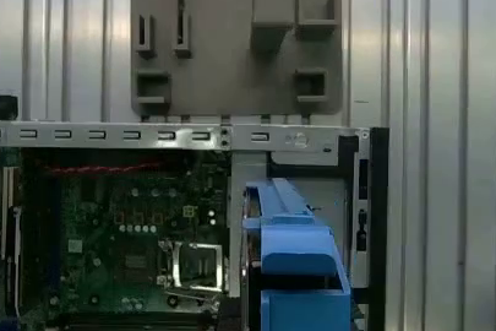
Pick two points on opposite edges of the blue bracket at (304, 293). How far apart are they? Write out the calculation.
Physical size ≈ 2.1 cm
Endpoints: (261, 297), (349, 289)
Apparent size = √((349 - 261)² + (297 - 289)²) = 88 px
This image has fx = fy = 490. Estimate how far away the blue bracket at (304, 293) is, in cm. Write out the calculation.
Distance = focal length · physical size / apparent size = 490 · 2.1 / 88 = 11.7 cm
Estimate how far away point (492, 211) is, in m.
0.487
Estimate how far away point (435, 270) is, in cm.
48.6
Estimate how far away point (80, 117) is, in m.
0.484
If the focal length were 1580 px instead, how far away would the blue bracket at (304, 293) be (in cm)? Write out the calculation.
Distance = focal length · physical size / apparent size = 1580 · 2.1 / 88 = 37.7 cm
